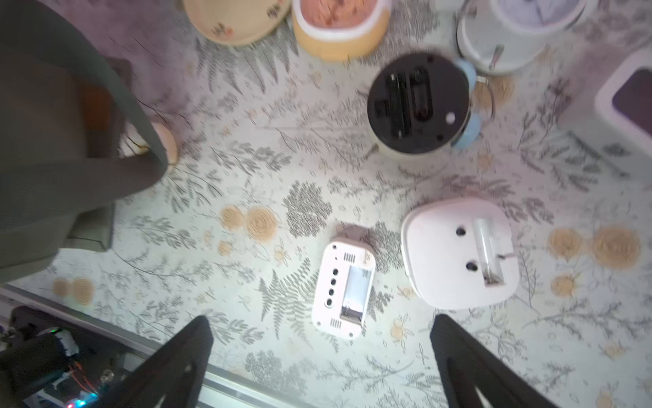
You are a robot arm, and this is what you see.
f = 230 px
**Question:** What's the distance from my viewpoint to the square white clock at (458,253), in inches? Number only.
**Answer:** 8.2

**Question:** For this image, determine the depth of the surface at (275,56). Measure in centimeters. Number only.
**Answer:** 27.9

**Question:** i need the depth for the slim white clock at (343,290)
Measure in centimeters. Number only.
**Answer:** 23.6

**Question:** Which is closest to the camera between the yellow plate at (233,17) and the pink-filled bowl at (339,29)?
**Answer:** pink-filled bowl

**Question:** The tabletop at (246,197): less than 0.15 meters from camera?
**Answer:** Nope.

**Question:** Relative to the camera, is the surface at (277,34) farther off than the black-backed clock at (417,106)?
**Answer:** Yep.

